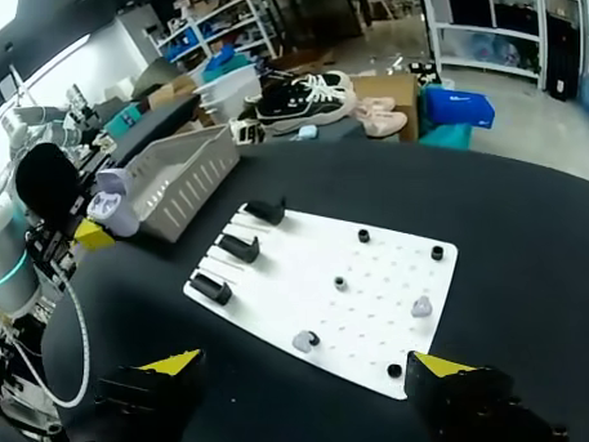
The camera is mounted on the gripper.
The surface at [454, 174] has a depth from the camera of 31.2 centimetres.
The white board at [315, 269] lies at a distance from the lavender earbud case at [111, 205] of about 20.6 centimetres.
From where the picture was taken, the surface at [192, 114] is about 140.4 centimetres away.
